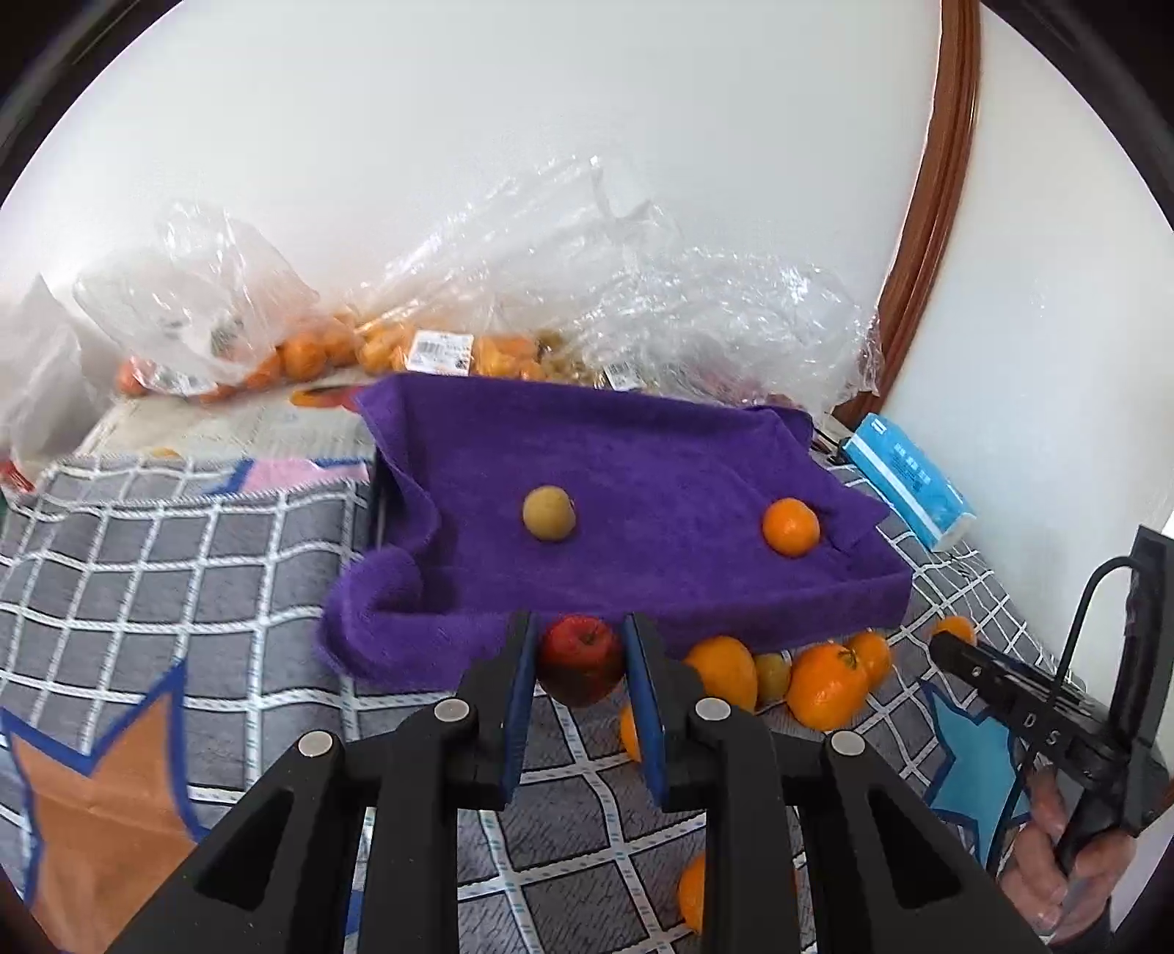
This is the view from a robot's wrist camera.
Suppose a tracker confused the two and placed the small orange at 791,525 at the red apple's location. In the image, is its error toward the left or right?
(a) left
(b) right
=> (a)
If this photo were mirrored horizontally, would the small orange at 791,525 appear to the right or left of the yellow-brown round fruit at 549,514?
(a) left
(b) right
=> (a)
